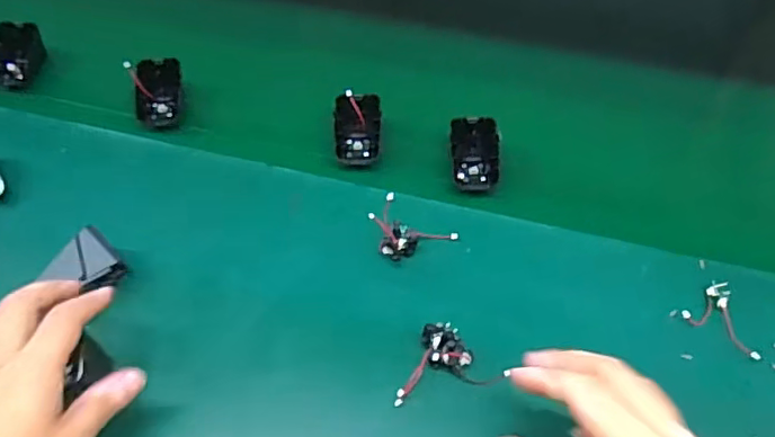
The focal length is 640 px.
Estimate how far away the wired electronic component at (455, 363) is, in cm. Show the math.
Opposite edges: (395, 399), (509, 369)
True size ≈ 8.9 cm
Apparent size = sqrt((509 - 395)^2 + (399 - 369)^2) = 118 px
Depth = focal length * true size / apparent size = 640 * 8.9 / 118 = 48.3 cm
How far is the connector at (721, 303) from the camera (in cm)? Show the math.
Opposite edges: (719, 282), (755, 361)
True size ≈ 6.9 cm
Apparent size = sqrt((755 - 719)^2 + (361 - 282)^2) = 87 px
Depth = focal length * true size / apparent size = 640 * 6.9 / 87 = 50.8 cm
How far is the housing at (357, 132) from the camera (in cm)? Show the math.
Opposite edges: (350, 89), (350, 166)
True size ≈ 7.2 cm
Apparent size = 166 - 89 = 77 px
Depth = focal length * true size / apparent size = 640 * 7.2 / 77 = 59.8 cm
